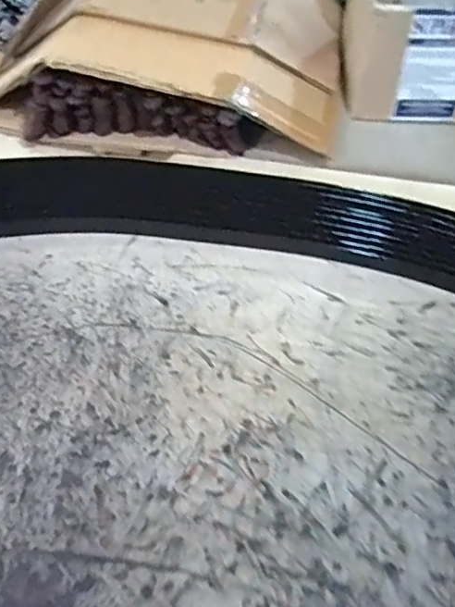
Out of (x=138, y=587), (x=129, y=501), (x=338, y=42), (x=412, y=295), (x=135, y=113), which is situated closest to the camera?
(x=138, y=587)

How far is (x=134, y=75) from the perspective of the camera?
1.076 meters

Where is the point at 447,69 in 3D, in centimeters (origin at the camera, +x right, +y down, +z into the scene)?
(44.6, -47.3, 115.5)

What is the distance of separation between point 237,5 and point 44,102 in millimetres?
524

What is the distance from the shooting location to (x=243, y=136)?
3.687ft

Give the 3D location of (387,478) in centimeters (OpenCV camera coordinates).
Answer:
(20.7, 22.7, 71.3)

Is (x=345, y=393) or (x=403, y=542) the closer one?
(x=403, y=542)

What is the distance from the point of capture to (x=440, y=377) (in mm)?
815

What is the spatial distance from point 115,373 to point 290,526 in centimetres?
32.1

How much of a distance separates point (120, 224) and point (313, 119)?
0.469 m

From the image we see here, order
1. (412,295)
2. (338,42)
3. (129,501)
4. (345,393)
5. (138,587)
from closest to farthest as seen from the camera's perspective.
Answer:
(138,587)
(129,501)
(345,393)
(412,295)
(338,42)

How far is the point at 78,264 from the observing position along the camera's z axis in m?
0.929

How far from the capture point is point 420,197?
1.070 metres

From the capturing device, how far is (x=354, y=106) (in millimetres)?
1234

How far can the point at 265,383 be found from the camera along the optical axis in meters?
0.799

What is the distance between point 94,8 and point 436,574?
121.7cm

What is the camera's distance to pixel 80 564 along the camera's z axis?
63.5 centimetres

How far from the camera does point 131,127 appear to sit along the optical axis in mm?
1134

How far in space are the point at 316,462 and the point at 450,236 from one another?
50.7cm

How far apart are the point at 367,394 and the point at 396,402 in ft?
0.135

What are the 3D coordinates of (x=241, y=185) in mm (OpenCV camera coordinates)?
(27, -218, 1048)

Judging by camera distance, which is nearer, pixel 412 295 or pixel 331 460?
pixel 331 460

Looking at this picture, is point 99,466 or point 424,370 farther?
point 424,370
